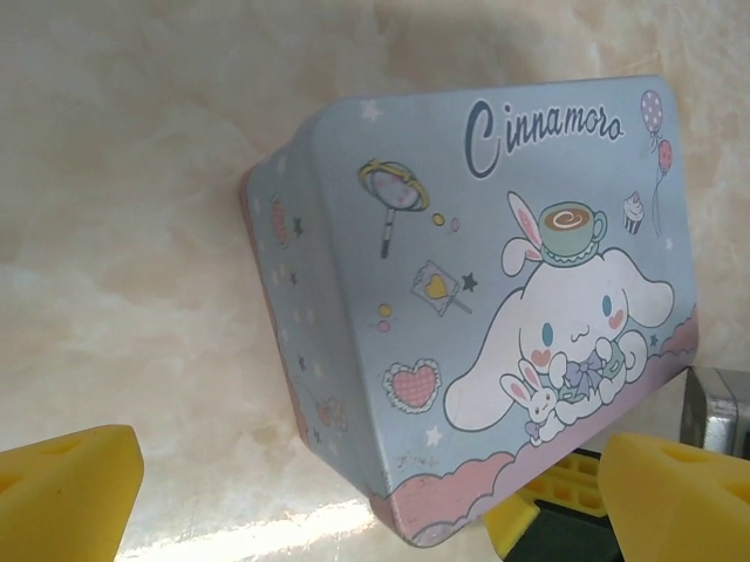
For the tin, the width is 5.0 inches.
The camera depth at the tin is 4.9 inches.
